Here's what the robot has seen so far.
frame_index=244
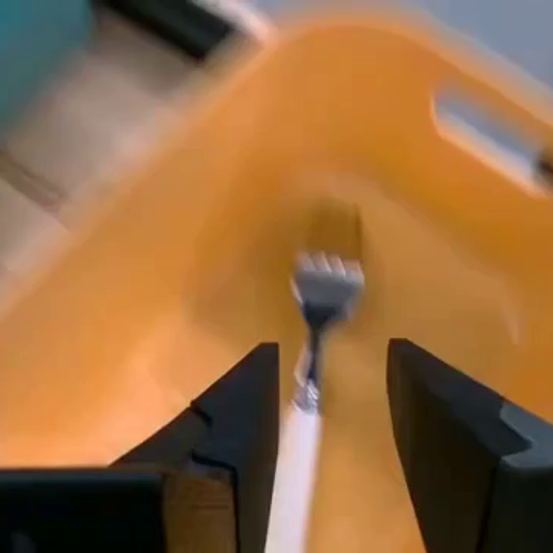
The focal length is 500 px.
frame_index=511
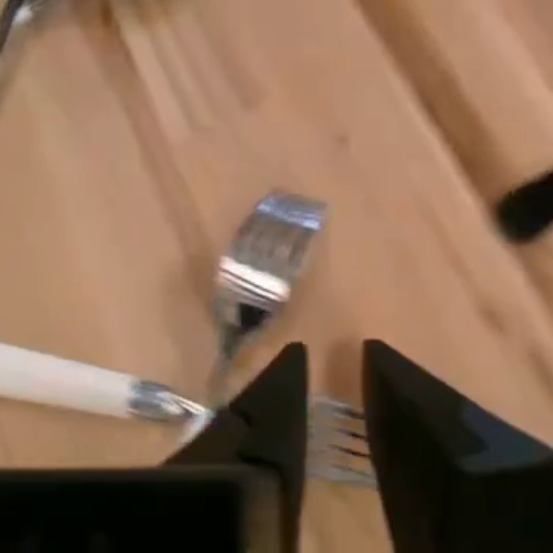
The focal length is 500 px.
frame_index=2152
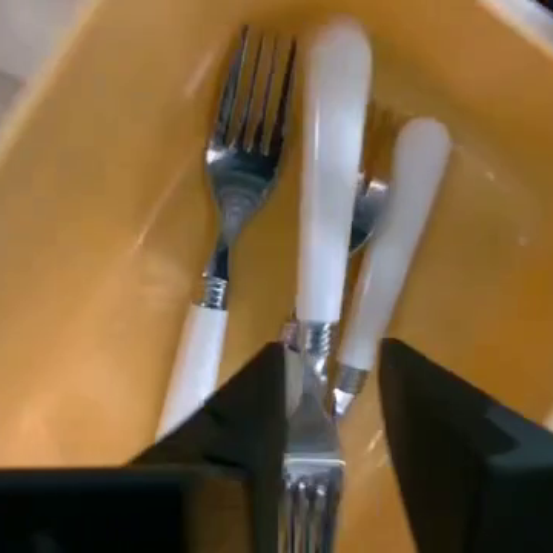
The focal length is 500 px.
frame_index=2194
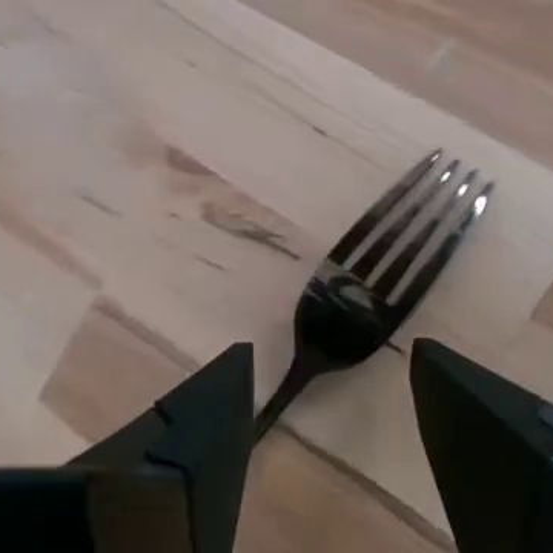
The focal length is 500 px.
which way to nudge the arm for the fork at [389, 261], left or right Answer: Right.
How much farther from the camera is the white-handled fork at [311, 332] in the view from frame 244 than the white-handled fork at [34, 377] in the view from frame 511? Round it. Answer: 3 cm.
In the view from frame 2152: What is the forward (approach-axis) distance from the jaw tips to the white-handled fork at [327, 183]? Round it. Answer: 4 cm.
